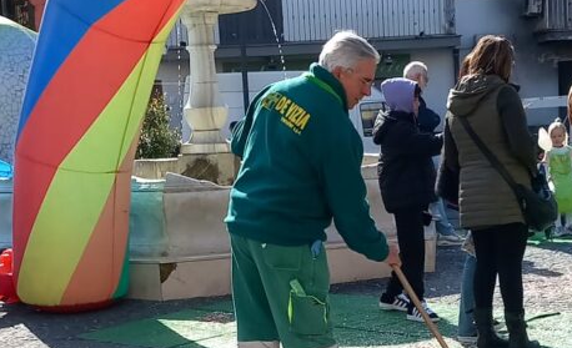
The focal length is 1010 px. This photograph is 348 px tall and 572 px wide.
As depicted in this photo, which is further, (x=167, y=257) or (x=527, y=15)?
(x=527, y=15)

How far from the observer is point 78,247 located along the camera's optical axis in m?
6.99

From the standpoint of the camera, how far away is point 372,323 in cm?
675

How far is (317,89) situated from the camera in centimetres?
432

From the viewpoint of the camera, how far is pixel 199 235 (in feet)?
25.8

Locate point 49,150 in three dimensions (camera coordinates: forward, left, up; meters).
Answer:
(6.74, 1.55, 0.16)

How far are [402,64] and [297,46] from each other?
245 centimetres

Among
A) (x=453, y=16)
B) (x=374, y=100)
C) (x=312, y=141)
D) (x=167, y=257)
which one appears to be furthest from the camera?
(x=453, y=16)

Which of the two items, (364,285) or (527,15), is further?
(527,15)

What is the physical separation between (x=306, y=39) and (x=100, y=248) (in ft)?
55.6

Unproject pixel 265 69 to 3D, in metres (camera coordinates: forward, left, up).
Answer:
(23.31, 0.47, 2.41)

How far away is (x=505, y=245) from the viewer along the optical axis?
18.4 feet

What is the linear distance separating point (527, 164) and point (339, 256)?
9.17 feet

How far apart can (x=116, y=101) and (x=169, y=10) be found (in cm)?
70

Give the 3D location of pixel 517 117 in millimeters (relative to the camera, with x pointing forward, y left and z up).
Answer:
(5466, -1262, 306)

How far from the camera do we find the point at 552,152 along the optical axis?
10729 mm

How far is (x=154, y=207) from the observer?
25.8 ft

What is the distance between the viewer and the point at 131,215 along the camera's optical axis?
7984 millimetres

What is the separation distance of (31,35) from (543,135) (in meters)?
6.18

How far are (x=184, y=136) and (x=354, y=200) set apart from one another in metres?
11.1

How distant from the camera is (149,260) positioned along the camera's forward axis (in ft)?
25.5

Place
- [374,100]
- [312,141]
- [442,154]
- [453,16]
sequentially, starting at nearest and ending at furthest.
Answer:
[312,141], [442,154], [374,100], [453,16]

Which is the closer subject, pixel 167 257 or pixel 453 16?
pixel 167 257
